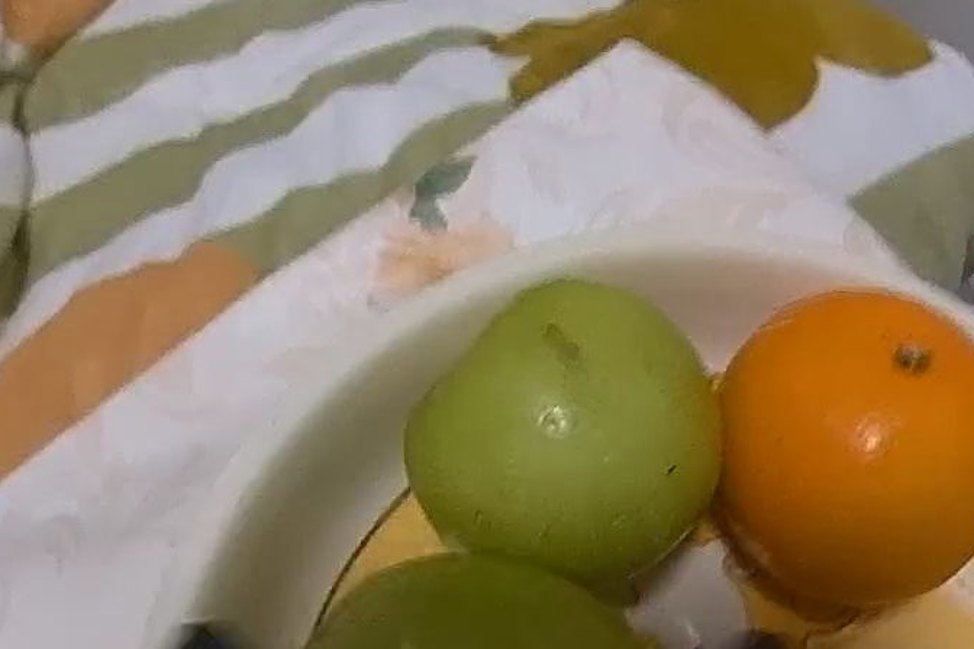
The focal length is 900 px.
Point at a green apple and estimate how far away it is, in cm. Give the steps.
Position in the image: (563, 449)
Endpoints: (468, 349), (681, 540)
Apparent size = √((681 − 468)² + (540 − 349)²) = 286 px
True size ≈ 4.5 cm
Distance = focal length × true size ÷ apparent size = 900 × 4.5 ÷ 286 = 14.2 cm
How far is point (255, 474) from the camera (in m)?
0.140
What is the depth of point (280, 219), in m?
0.390
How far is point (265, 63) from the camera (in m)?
0.517
